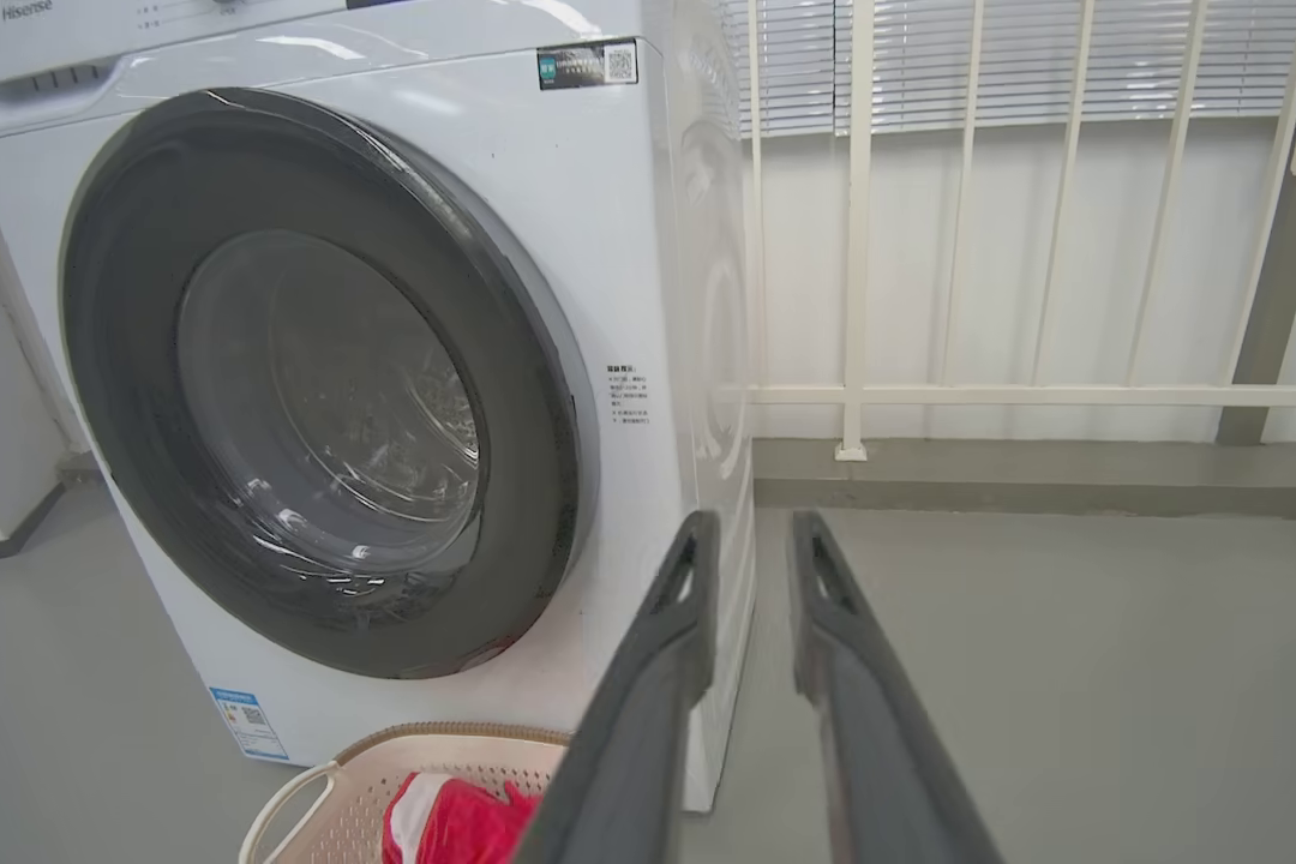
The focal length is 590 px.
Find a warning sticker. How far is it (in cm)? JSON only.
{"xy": [625, 382], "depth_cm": 44.5}
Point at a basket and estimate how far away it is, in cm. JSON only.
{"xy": [492, 754], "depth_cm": 59.9}
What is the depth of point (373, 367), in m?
0.520
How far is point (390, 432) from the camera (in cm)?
55.0
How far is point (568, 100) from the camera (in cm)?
37.6
